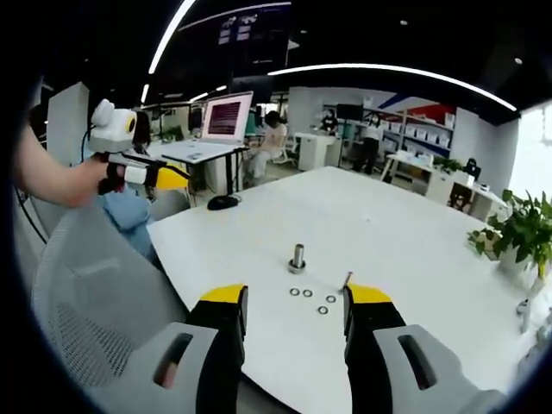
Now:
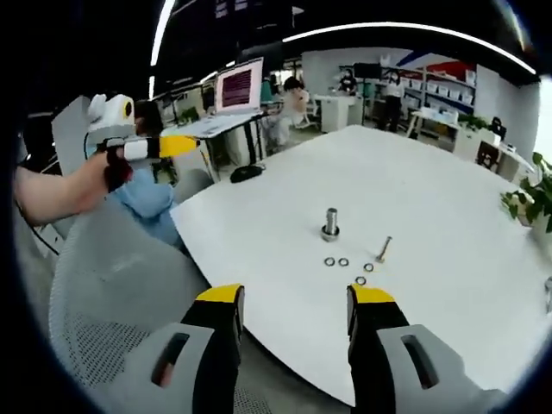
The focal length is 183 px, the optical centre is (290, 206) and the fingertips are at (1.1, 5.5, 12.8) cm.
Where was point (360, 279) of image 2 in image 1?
[322, 309]
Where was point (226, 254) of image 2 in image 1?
[199, 274]
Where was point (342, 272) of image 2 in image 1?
[306, 302]
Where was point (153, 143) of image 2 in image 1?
[151, 173]
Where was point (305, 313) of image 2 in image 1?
[271, 336]
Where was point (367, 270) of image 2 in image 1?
[329, 301]
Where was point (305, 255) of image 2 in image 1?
[272, 285]
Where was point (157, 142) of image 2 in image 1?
[155, 174]
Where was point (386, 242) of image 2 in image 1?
[348, 277]
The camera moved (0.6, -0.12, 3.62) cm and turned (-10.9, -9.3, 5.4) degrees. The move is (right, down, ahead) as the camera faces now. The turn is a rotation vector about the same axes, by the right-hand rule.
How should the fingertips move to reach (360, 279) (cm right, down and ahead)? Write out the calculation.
Same point in image 1: (322, 309)
Lens distortion: too large to triangulate
Depth by eye ≈ 26.8 cm
Right of the camera ≈ 11.7 cm
Down from the camera ≈ 12.2 cm
Offset = (right, down, depth) − fingertips = (11.7, 12.2, 26.8) − (1.1, 5.5, 12.8) = (10.6, 6.7, 14.0) cm
Would the fingertips close on that exact spot? no
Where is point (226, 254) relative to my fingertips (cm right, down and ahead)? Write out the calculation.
Same point in image 1: (199, 274)
Lens distortion: too large to triangulate
Depth by eye ≈ 34.1 cm
Right of the camera ≈ -12.8 cm
Down from the camera ≈ 9.6 cm
Offset = (right, down, depth) − fingertips = (-12.8, 9.6, 34.1) − (1.1, 5.5, 12.8) = (-13.9, 4.1, 21.3) cm
Would the fingertips close on that exact spot? no
